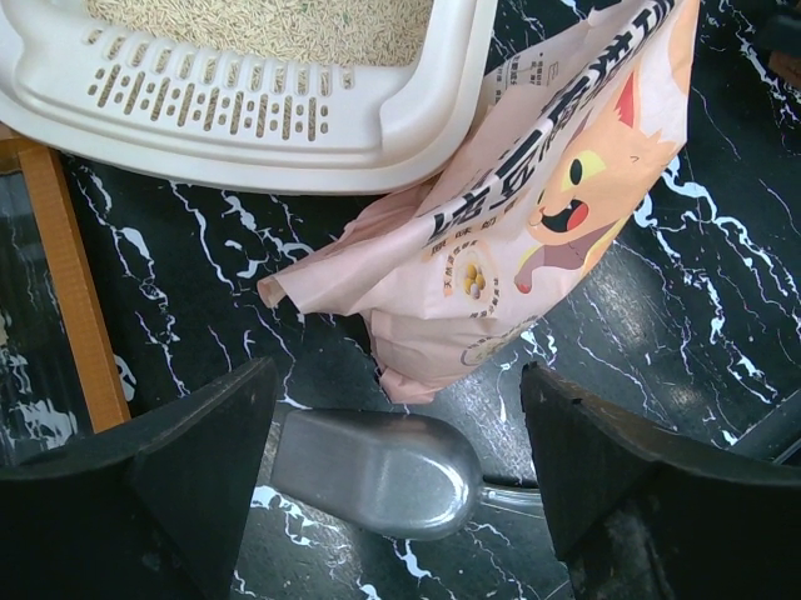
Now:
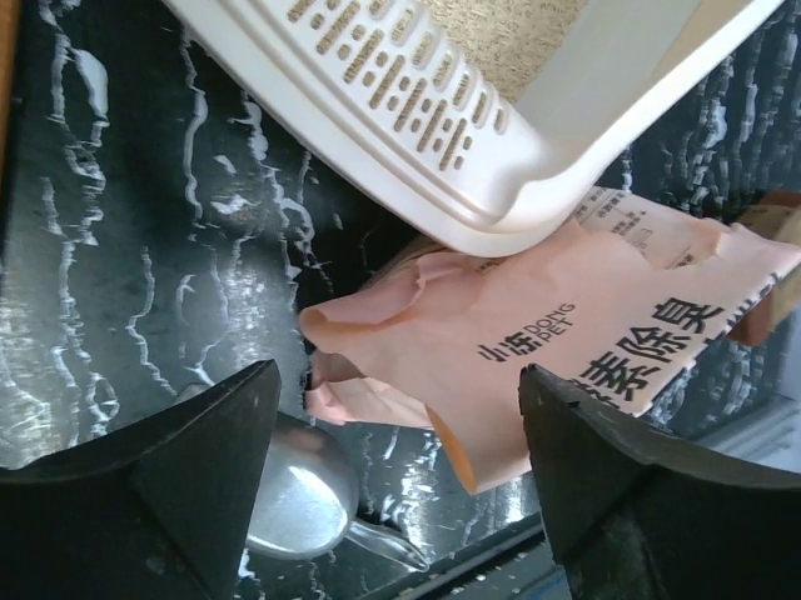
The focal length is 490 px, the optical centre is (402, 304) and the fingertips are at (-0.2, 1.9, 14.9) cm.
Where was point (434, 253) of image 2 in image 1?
[370, 205]
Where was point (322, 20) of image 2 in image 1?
[173, 107]
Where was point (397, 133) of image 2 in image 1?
[261, 137]
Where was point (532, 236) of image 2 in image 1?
[449, 140]
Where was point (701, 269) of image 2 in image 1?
[581, 50]
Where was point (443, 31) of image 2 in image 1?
[269, 59]
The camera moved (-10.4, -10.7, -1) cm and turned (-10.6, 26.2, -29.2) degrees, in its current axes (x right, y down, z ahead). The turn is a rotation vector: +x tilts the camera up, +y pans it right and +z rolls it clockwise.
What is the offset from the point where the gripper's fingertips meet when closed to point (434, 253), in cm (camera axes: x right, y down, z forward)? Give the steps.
Same point in image 1: (370, 205)
Lens distortion: small
Without the rotation = (370, 205) rotated by (10.6, -26.2, 29.2) degrees = (214, 23)
Disparity in y = 23 - 253 = -230 px
Pixels from centre = 23 - 304 = -281 px
Depth = (focal length · move down - pixels from centre · move ahead) / disparity = (490 · (-10.7) - (-281) · (-1)) / (-230) = (-5243 - 281) / (-230) = -5524 / (-230) = 24.0 cm
Right of the camera = (x - centre x) · depth / focal length = (434 - 402) · 24.0 / 490 = 1.6 cm
Down from the camera = (y - centre y) · depth / focal length = (253 - 304) · 24.0 / 490 = -2.5 cm
From the fingertips = (right, down, depth) - fingertips = (1.6, -2.5, 24.0) - (-0.2, 1.9, 14.9) = (1.8, -4.4, 9.1) cm
Between the fingers? no
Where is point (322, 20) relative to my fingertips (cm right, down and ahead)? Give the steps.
Same point in image 1: (173, 107)
Lens distortion: small
Without the rotation = (173, 107) rotated by (10.6, -26.2, 29.2) degrees = (-4, -326)
Disparity in y = -326 - 20 = -346 px
Pixels from centre = -326 - 304 = -630 px
Depth = (focal length · move down - pixels from centre · move ahead) / disparity = (490 · (-10.7) - (-630) · (-1)) / (-346) = (-5243 - 630) / (-346) = -5873 / (-346) = 17.0 cm
Right of the camera = (x - centre x) · depth / focal length = (322 - 402) · 17.0 / 490 = -2.8 cm
Down from the camera = (y - centre y) · depth / focal length = (20 - 304) · 17.0 / 490 = -9.9 cm
From the fingertips = (right, down, depth) - fingertips = (-2.8, -9.9, 17.0) - (-0.2, 1.9, 14.9) = (-2.6, -11.8, 2.1) cm
Between the fingers? no
